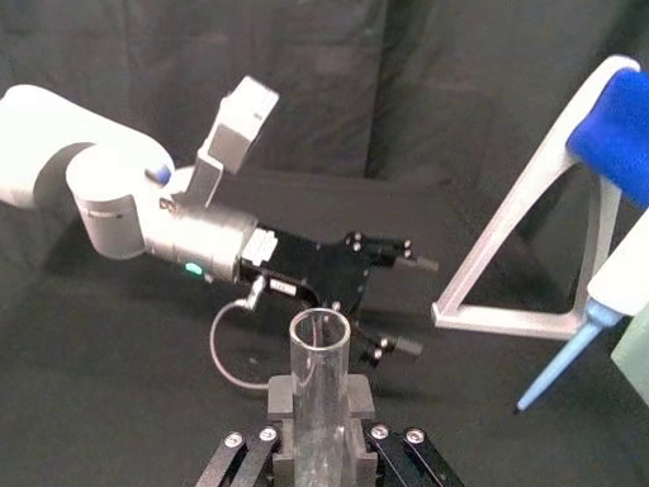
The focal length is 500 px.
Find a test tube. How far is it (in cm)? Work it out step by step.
Position in the image: (320, 330)
Edges: (293, 400), (347, 399)
Size in the image = √((347 - 293)² + (400 - 399)²) = 54 px
Actual size ≈ 1.5 cm
Distance from the camera = focal length · actual size / size in the image = 500 · 1.5 / 54 = 13.9 cm
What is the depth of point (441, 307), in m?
0.518
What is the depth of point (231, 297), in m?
0.525
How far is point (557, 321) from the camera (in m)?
0.525
